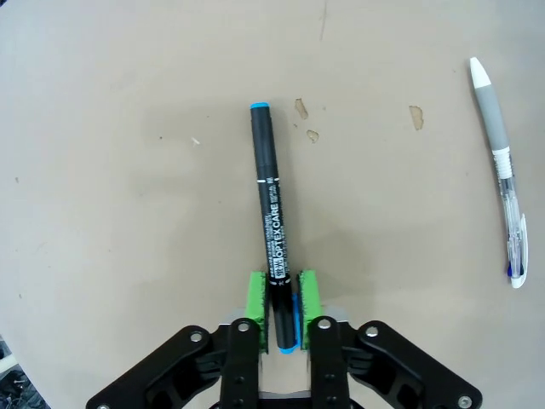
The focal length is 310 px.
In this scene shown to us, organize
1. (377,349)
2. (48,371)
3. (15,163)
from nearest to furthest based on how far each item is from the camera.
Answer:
(377,349)
(15,163)
(48,371)

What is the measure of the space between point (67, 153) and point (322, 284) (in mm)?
165

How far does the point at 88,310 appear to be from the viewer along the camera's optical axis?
0.569 ft

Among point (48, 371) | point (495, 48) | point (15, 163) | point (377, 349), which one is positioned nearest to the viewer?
point (377, 349)

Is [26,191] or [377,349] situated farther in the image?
[26,191]

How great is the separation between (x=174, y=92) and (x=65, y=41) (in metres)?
0.089

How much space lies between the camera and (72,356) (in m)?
0.184

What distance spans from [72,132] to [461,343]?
0.908 feet

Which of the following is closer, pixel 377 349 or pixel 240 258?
pixel 377 349

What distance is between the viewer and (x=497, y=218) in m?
0.148

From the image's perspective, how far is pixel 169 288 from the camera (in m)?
0.166

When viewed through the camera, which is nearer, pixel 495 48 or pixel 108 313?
pixel 495 48

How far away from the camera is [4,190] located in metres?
0.160

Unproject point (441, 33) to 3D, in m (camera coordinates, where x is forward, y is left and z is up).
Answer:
(0.130, -0.092, 0.094)

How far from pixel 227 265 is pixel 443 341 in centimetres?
14.4

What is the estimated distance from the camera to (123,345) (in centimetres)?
17.7

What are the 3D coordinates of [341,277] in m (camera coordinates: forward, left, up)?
(0.159, -0.037, -0.037)

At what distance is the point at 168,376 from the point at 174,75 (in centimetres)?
13.5

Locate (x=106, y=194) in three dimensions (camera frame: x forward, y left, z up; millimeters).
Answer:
(157, 94, 8)

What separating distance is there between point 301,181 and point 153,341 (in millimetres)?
134

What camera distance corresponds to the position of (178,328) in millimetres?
171

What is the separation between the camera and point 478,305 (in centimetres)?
15.9

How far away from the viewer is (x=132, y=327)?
6.82 inches
